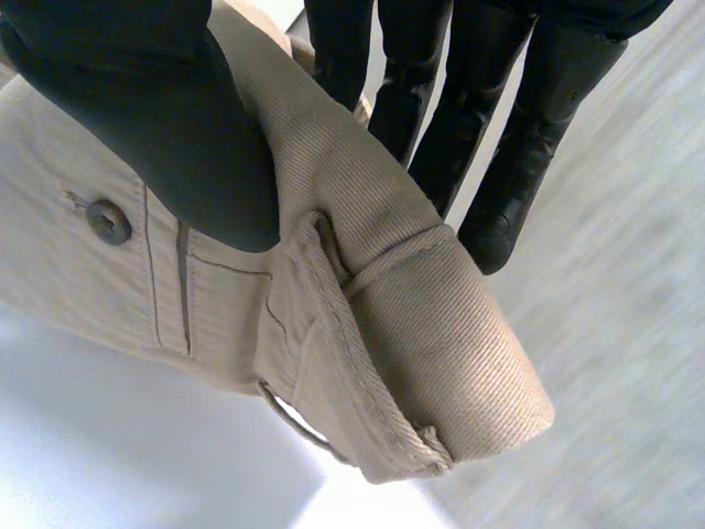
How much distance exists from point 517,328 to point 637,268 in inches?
6.28

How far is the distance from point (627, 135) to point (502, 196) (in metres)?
0.561

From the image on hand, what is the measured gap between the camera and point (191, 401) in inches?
16.43

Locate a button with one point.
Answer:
(107, 220)

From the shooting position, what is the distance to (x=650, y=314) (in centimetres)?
50.8

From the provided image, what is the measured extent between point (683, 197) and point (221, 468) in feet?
1.933

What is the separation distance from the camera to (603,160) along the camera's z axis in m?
0.562

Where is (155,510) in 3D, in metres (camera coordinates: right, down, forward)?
(-0.136, 0.177, 0.304)

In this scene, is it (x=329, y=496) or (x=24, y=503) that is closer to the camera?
(x=24, y=503)

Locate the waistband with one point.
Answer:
(364, 187)

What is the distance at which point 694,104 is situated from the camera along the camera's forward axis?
52.6 centimetres

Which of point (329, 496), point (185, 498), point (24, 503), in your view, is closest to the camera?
point (24, 503)

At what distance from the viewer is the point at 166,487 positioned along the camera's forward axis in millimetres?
325

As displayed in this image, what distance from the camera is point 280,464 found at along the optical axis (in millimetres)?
437

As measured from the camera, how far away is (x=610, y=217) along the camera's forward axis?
54.6 centimetres

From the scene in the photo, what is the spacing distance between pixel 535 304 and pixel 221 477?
0.425m

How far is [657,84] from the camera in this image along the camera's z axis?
1.801 ft

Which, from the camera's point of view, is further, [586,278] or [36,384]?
[586,278]

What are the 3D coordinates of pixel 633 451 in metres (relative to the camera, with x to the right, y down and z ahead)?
(0.327, 0.218, 0.492)
